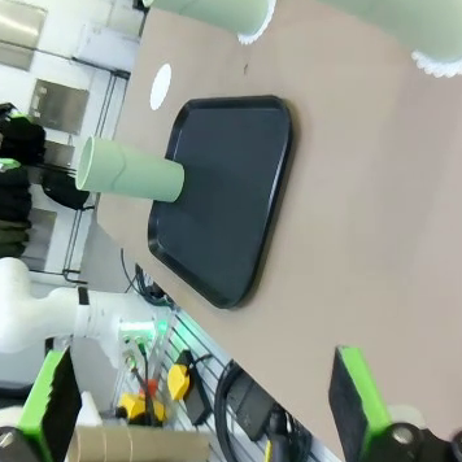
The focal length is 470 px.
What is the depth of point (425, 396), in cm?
30.8
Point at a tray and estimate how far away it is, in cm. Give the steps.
Position in the image: (231, 144)
Edges: (193, 288), (243, 97)
Size in pixels = √((243 − 193)² + (288 − 97)²) = 197 px
True size ≈ 26.5 cm
Depth = focal length × true size ÷ size in pixels = 470 × 26.5 ÷ 197 = 63.2 cm
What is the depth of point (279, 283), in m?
0.493
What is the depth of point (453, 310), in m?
0.304
